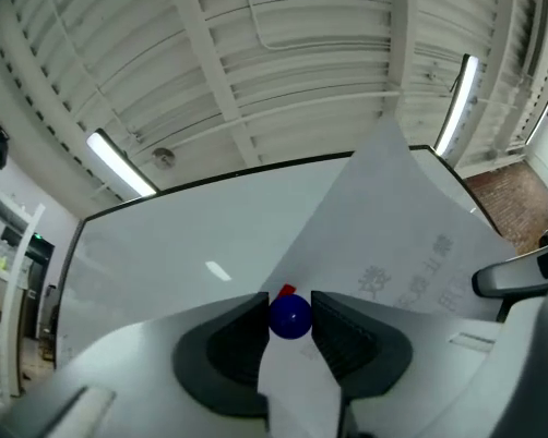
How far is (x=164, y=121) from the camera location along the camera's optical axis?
123.2 cm

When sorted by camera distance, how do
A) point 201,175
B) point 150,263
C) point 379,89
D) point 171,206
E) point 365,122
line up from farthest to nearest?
point 201,175 → point 365,122 → point 379,89 → point 171,206 → point 150,263

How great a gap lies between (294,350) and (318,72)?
65.06 inches

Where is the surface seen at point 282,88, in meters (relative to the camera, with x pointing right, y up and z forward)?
(0.050, 1.088, 1.148)

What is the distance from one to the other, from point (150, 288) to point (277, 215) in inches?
10.75

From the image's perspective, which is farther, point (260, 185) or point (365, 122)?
point (365, 122)

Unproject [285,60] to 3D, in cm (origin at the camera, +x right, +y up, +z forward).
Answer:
(6.3, 121.9, 95.4)

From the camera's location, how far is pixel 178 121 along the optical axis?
1.264 meters

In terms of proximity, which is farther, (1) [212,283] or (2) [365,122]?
(2) [365,122]

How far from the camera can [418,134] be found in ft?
5.080

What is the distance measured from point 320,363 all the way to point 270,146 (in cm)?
174.8

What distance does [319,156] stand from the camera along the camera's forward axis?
0.363 m

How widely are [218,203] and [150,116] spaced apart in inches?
62.03

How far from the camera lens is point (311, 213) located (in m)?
0.284

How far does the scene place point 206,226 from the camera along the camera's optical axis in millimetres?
308

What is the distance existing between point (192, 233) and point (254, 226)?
12.5 centimetres

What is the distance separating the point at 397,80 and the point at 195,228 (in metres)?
1.878

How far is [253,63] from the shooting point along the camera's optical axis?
961 millimetres

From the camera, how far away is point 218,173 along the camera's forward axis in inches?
72.42

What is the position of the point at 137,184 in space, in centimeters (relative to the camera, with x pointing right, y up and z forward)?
(-121.5, 28.8, 122.8)

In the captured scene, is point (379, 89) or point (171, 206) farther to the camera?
point (379, 89)

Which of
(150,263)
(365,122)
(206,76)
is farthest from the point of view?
(365,122)

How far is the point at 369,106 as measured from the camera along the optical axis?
4.221ft
